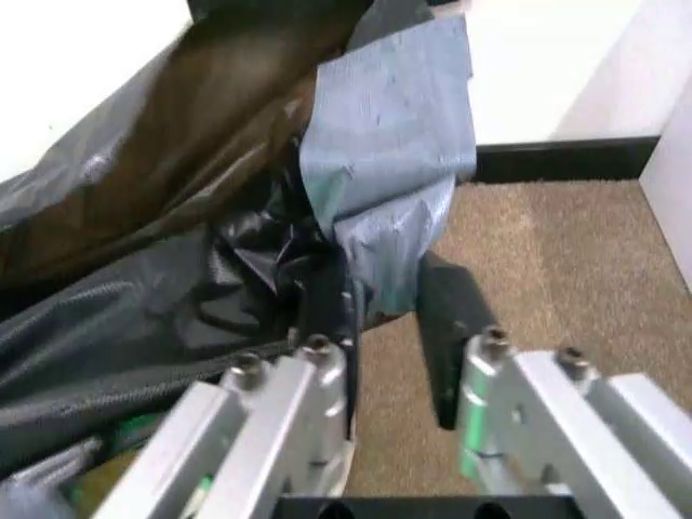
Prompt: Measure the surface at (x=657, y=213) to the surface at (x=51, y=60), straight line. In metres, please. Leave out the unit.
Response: 0.856

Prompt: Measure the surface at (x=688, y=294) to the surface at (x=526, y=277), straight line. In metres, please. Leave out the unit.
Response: 0.181

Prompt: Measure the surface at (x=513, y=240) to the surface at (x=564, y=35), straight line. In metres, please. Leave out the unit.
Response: 0.195

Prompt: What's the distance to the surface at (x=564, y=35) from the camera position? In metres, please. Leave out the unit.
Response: 0.409

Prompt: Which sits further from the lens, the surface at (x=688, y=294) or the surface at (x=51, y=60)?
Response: surface at (x=51, y=60)

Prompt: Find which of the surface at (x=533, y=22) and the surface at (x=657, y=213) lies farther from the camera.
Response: surface at (x=657, y=213)

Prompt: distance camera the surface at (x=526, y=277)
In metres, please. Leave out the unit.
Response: 0.454

